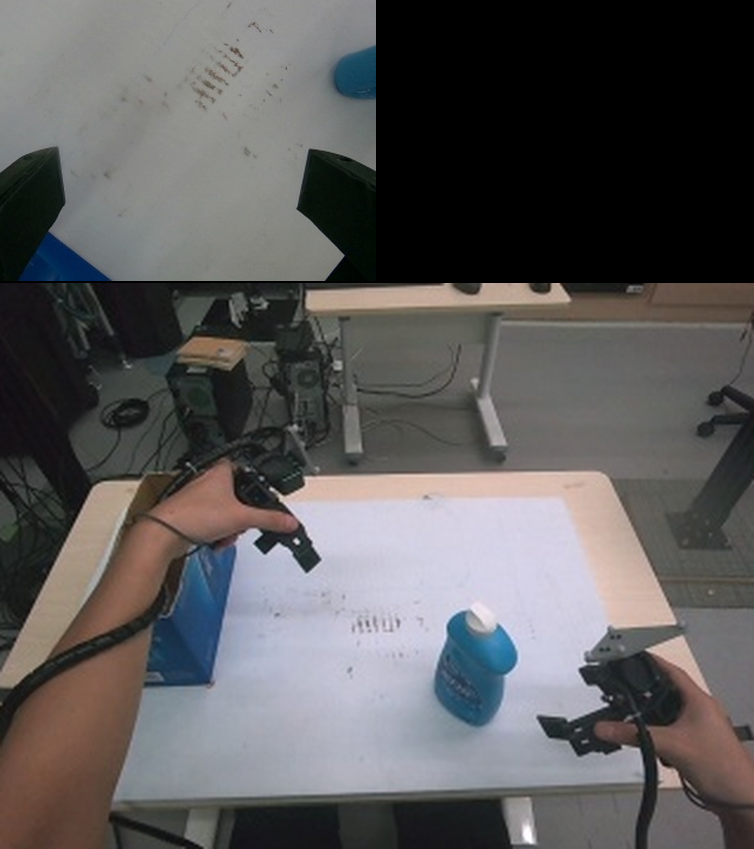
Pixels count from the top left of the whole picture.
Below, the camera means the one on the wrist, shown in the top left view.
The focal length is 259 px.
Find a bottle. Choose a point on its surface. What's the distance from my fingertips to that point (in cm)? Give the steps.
Where the fingertips would meet: pixel (176, 155), depth ≈ 11.4 cm
Bottle: pixel (371, 68), depth ≈ 23.0 cm
Ahead = object depth - fingertip depth = 23.0 - 11.4 = 11.6 cm
Right of the fingertips ≈ 18.6 cm
Down from the fingertips ≈ -7.1 cm
Straight-line distance = √(ahead² + right² + down²) = √(11.6² + 18.6² + (-7.1)²) = 23.0 cm
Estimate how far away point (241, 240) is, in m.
0.269
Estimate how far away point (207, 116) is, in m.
0.261
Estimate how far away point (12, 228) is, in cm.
6.3
